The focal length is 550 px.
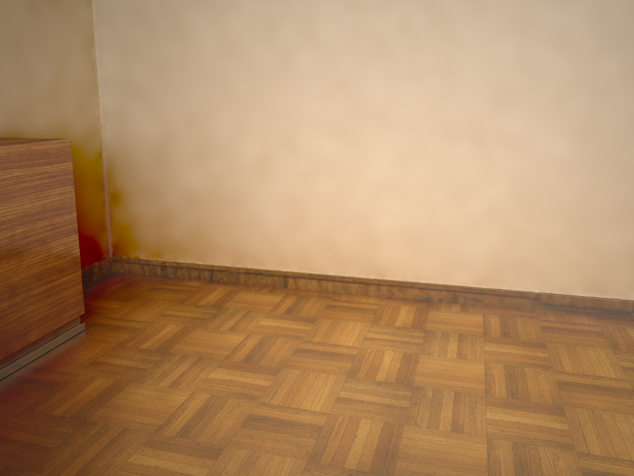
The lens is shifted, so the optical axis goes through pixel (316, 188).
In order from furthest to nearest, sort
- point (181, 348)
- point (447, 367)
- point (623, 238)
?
point (623, 238) → point (181, 348) → point (447, 367)

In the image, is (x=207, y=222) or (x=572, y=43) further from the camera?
(x=207, y=222)

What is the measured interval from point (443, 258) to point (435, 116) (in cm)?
73

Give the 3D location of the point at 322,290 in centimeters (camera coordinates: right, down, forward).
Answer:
(3, 57, 306)

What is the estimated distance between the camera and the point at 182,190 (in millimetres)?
3204

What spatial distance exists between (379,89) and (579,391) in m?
1.61

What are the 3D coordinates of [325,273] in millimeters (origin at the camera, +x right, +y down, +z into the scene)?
(50, 468, 3040)

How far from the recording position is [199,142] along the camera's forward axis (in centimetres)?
312

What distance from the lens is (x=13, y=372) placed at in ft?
7.14

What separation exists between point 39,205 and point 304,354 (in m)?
1.27

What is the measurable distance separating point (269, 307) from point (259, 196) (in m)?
0.62

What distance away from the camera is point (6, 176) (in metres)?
2.09

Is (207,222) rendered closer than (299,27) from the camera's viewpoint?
No

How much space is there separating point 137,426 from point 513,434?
48.3 inches

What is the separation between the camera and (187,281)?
324cm

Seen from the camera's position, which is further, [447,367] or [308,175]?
[308,175]

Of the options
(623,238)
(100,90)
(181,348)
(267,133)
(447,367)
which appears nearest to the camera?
(447,367)

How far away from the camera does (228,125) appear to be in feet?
10.0

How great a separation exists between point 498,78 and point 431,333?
1250 millimetres

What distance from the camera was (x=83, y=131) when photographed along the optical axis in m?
3.14

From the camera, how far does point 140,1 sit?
10.1 ft

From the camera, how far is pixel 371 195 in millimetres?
2897

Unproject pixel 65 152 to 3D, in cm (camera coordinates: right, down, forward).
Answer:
(-110, -16, 239)
